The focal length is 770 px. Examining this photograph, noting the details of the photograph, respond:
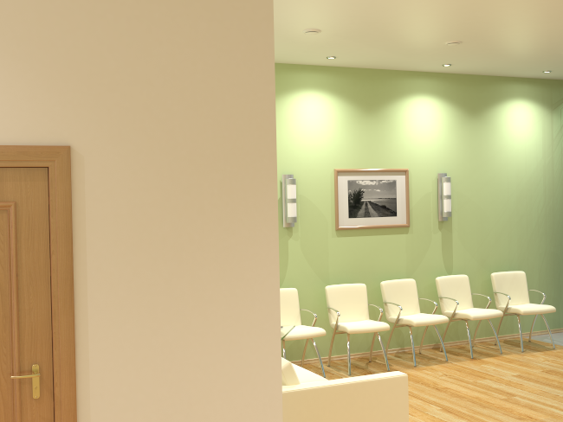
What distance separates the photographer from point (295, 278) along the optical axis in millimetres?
8535

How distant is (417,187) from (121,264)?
606 cm

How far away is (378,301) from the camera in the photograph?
8.97m

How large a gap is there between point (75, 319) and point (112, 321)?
17 centimetres

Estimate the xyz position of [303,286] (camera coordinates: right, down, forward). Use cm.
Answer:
(25, 85, 858)

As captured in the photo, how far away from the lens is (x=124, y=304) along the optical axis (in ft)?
12.0

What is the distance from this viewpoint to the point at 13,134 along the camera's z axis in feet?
11.3

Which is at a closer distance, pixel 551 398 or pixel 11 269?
pixel 11 269

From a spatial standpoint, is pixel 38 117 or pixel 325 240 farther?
pixel 325 240

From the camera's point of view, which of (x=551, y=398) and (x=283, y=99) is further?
(x=283, y=99)

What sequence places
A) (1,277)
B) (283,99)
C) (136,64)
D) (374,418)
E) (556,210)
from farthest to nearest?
(556,210) > (283,99) > (374,418) > (136,64) > (1,277)

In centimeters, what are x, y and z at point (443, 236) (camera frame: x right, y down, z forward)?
(197, 31, 934)

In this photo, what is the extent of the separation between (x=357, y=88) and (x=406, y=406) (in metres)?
4.84

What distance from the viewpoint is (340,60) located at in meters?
8.33

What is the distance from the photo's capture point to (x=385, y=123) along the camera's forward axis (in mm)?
9000

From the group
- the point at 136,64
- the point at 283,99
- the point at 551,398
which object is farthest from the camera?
the point at 283,99

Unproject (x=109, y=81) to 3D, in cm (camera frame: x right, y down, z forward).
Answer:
(-81, -61, 361)

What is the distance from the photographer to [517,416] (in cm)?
637

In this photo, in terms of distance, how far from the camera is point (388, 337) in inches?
356

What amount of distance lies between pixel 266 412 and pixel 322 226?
484 centimetres

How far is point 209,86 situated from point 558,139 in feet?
24.5

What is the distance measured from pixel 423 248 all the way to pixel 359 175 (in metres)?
1.25

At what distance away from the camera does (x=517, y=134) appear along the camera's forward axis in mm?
9806
